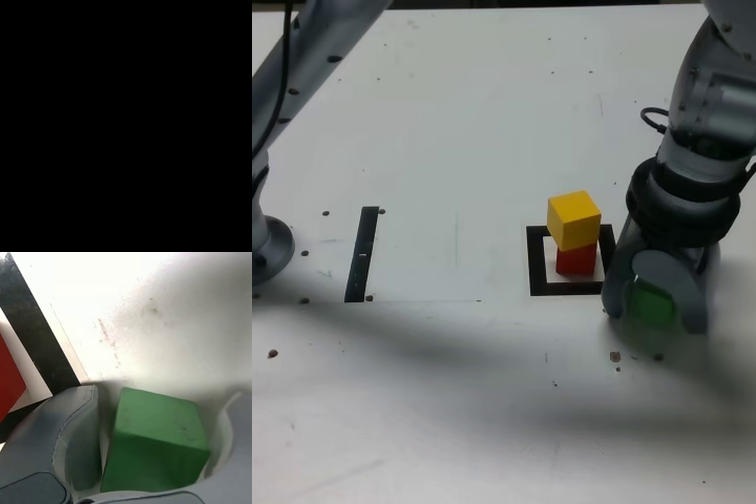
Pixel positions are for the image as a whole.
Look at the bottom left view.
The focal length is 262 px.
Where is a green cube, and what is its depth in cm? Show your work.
Position in the image: (153, 442)
Opposite edges: (112, 439), (207, 458)
Span in pixels = √((207 − 112)² + (458 − 439)²) = 97 px
Physical span ≈ 3.9 cm
Distance = focal length × physical span ÷ span in pixels = 262 × 3.9 ÷ 97 = 10.5 cm
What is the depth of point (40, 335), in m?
0.131
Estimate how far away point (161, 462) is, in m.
0.108
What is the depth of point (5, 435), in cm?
17.1
